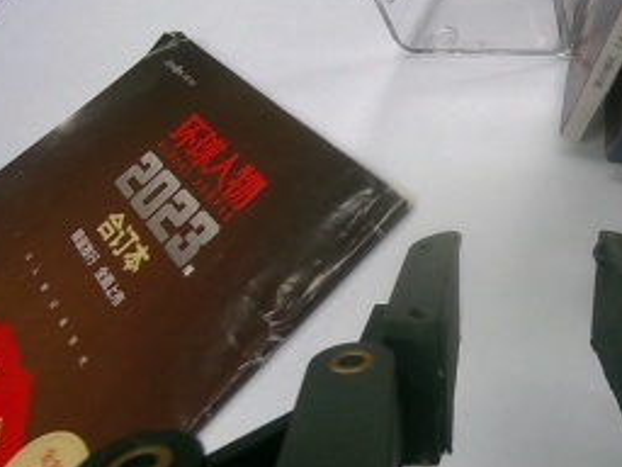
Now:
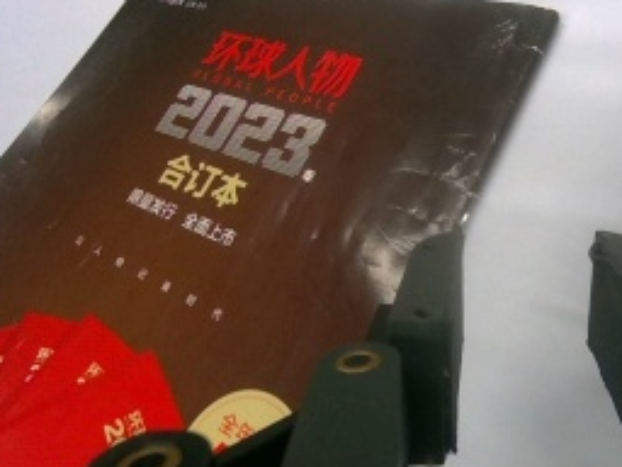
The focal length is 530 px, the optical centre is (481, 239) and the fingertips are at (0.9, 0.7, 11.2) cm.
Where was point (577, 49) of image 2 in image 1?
[478, 136]
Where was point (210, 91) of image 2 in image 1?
[162, 164]
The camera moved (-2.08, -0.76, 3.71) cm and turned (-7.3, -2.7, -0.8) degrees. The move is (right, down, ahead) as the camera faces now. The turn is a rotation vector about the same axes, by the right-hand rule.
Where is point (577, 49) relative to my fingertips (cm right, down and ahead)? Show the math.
In image 1: (478, 136)
Lens distortion: small
Without the rotation = (478, 136) rotated by (7.3, 2.7, 0.8) degrees = (505, 64)
Disparity in x = 505 − 577 = -72 px
Pixels from centre = 505 − 481 = 24 px
Depth = (focal length × move right − pixels from centre × move ahead) ÷ disparity = (530 × (-2.08) − 24 × 3.71) ÷ (-72) = (-1102.4 − 89.04) ÷ (-72) = -1191.44 ÷ (-72) = 16.5 cm
Right of the camera = (x − centre x) × depth ÷ focal length = (577 − 481) × 16.5 ÷ 530 = 3.0 cm
Down from the camera = (y − centre y) × depth ÷ focal length = (49 − 239) × 16.5 ÷ 530 = -5.9 cm
Offset = (right, down, depth) − fingertips = (3.0, -5.9, 16.5) − (0.9, 0.7, 11.2) = (2.1, -6.6, 5.3) cm
Would the fingertips close on that exact spot? no
